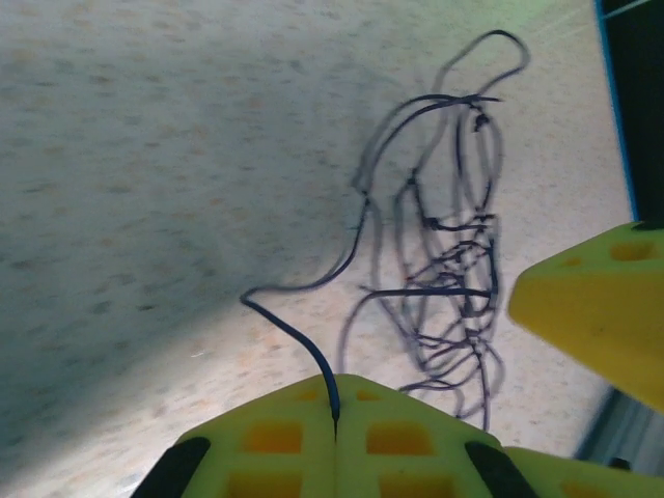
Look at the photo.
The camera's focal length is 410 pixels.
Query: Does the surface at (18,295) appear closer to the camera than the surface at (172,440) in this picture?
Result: yes
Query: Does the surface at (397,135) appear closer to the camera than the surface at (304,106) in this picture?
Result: no
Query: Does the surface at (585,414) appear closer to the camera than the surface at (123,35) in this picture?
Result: no
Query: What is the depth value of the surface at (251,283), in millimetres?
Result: 138 mm
